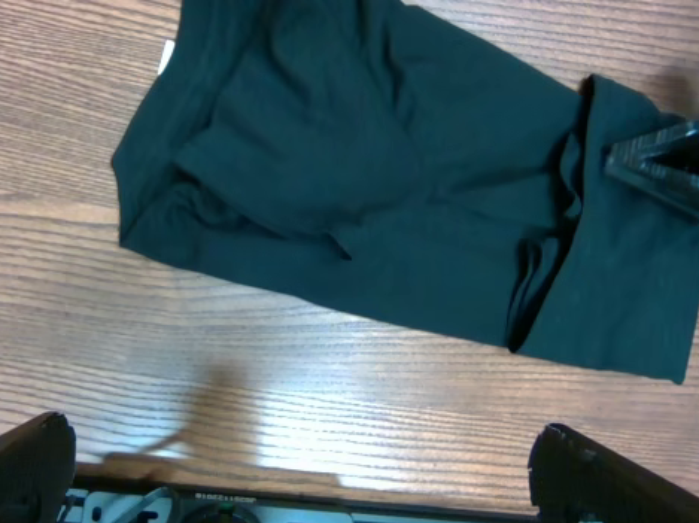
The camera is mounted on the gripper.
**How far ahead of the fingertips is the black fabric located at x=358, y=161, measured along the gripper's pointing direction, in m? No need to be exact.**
0.30 m.

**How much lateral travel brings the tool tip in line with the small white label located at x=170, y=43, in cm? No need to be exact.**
Left: 10 cm.

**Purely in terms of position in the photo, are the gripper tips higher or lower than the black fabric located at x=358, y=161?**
Lower.

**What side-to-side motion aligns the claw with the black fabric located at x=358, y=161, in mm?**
Right: 40 mm.

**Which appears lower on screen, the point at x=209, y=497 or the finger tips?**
The point at x=209, y=497.

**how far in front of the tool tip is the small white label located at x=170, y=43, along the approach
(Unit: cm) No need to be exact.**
31 cm.

